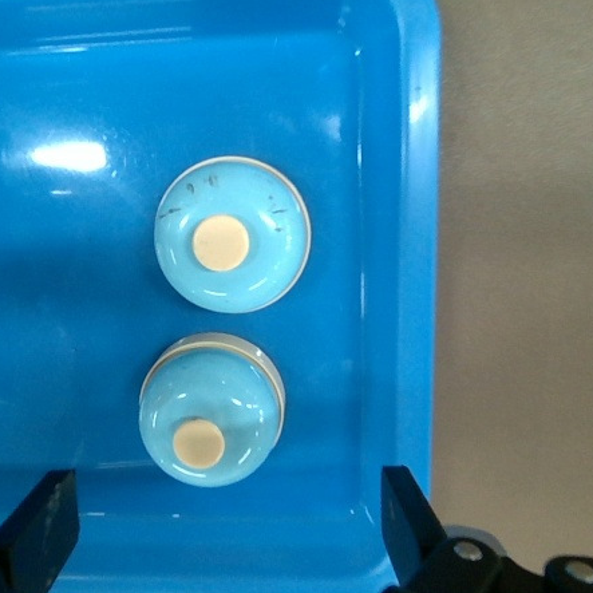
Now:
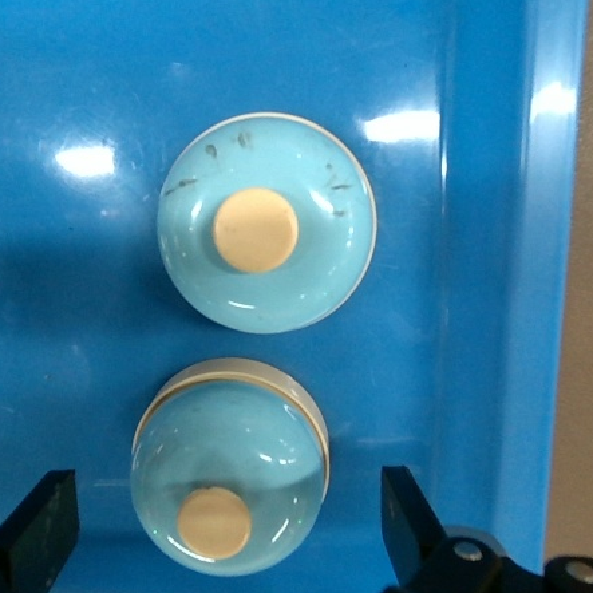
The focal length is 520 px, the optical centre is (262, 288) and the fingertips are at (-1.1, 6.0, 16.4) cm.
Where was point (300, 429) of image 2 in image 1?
[261, 382]
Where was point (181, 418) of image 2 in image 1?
[174, 375]
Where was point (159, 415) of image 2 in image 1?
[159, 374]
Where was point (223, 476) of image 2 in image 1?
[205, 412]
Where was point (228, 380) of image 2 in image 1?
[208, 348]
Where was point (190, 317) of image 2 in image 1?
[180, 302]
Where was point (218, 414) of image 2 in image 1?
[202, 371]
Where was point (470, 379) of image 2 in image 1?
[379, 342]
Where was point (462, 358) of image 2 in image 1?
[374, 326]
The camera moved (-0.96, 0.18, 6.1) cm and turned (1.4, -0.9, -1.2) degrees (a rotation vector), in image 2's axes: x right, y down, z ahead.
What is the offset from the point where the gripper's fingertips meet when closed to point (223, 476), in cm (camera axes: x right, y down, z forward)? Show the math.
Same point in image 1: (205, 412)
Lens distortion: small
Corrected for the turn = (205, 412) rotated by (-1.4, 0.9, 1.2) degrees = (210, 424)
Disparity in y = 424 - 476 = -52 px
Pixels from centre = 424 - 288 = 136 px
Depth = (focal length · move down - pixels from centre · move ahead) / disparity = (520 · 0.18 - 136 · 6.1) / (-52) = (93.6 - 829.6) / (-52) = -736 / (-52) = 14.2 cm
Right of the camera = (x - centre x) · depth / focal length = (223 - 262) · 14.2 / 520 = -1.1 cm
Down from the camera = (y - centre y) · depth / focal length = (476 - 288) · 14.2 / 520 = 5.1 cm
Offset = (right, down, depth) - fingertips = (-1.1, 5.1, 14.2) - (-1.1, 6.0, 16.4) = (0.0, -0.9, -2.2) cm
Would the fingertips close on that exact spot? maybe
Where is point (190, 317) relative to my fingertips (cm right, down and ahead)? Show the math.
Same point in image 1: (180, 302)
Lens distortion: small
Corrected for the turn = (180, 302) rotated by (-1.4, 0.9, 1.2) degrees = (188, 313)
Disparity in y = 313 - 317 = -4 px, too small to triangulate
Depth ≈ 17.0 cm
Right of the camera = (x - centre x) · depth / focal length = (190 - 262) · 17.0 / 520 = -2.4 cm
Down from the camera = (y - centre y) · depth / focal length = (317 - 288) · 17.0 / 520 = 0.9 cm
Offset = (right, down, depth) - fingertips = (-2.4, 0.9, 17.0) - (-1.1, 6.0, 16.4) = (-1.3, -5.1, 0.6) cm
Would the fingertips close on that exact spot? no
